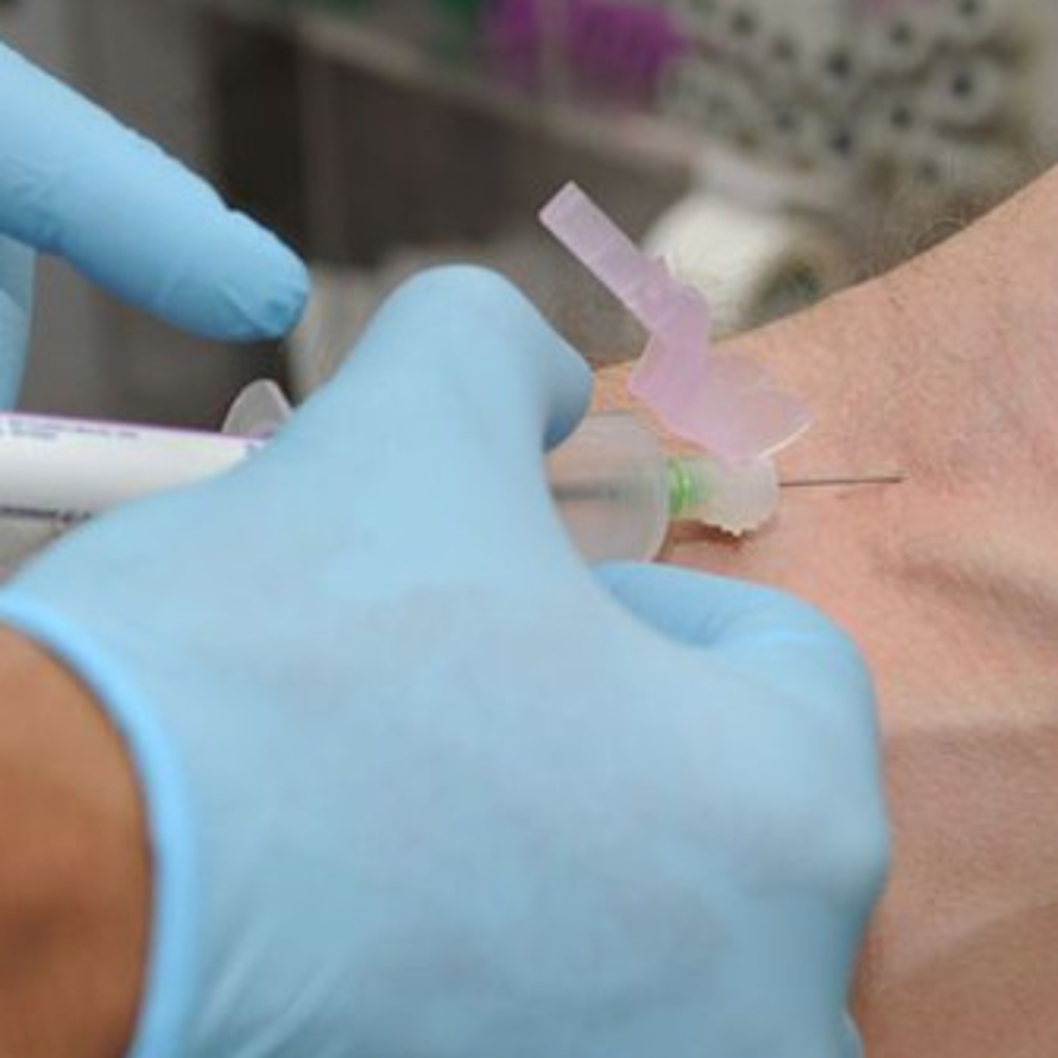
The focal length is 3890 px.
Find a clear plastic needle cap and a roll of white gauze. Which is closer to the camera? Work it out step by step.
Clear plastic needle cap: at (680, 345), depth ~ 52.0 cm
Roll of white gauze: at (750, 257), depth ~ 83.5 cm
Comparison: 52.0 < 83.5
Closer: clear plastic needle cap
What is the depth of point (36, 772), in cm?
40.7
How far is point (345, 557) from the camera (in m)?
0.441
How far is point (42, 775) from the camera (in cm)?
40.8
